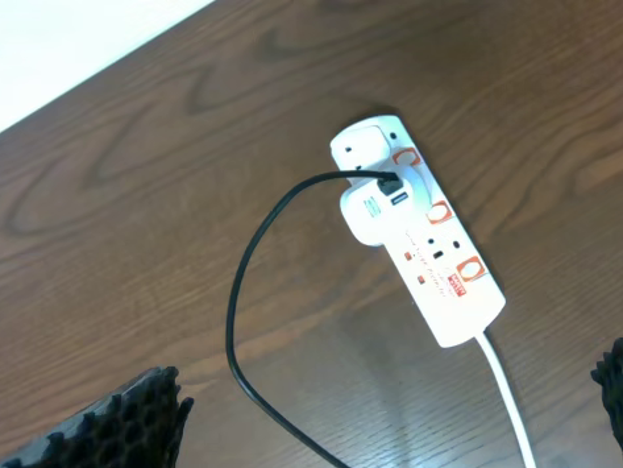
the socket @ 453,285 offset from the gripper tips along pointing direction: 0.232 m.
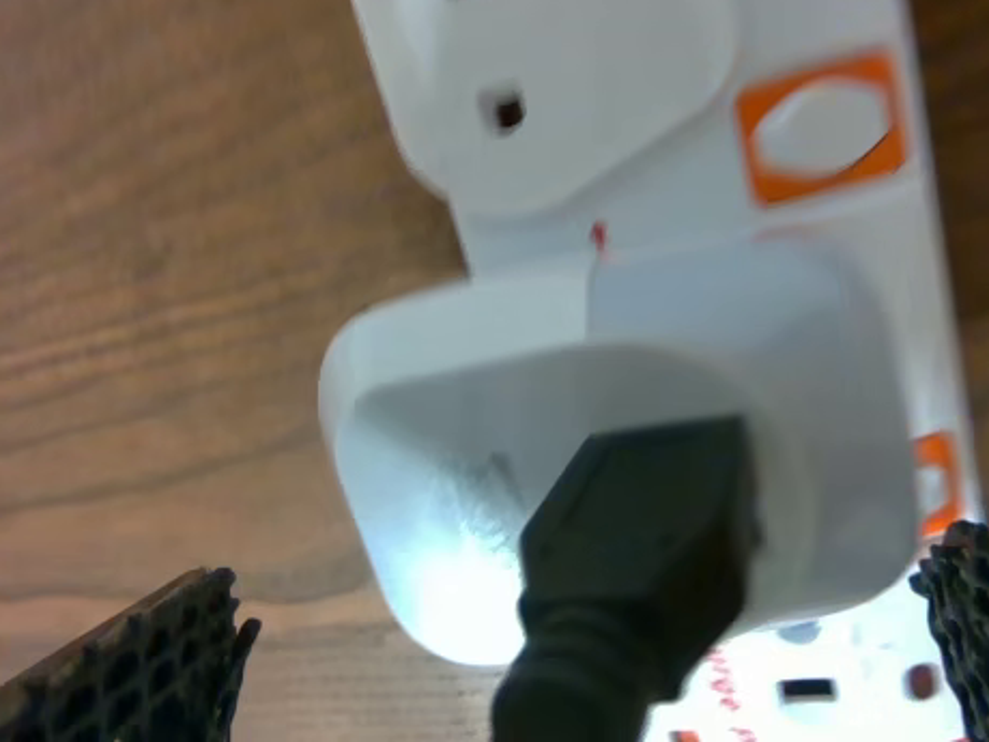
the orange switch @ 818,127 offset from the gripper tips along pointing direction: 0.022 m.
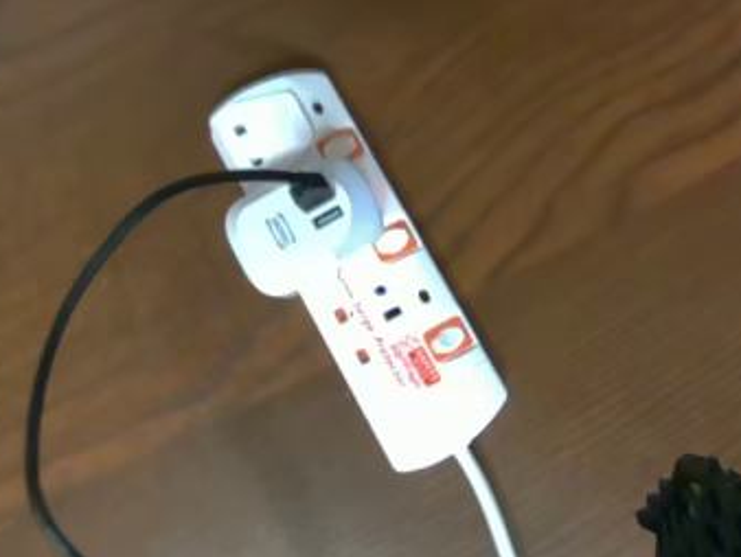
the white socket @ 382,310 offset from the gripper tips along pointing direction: 0.239 m.
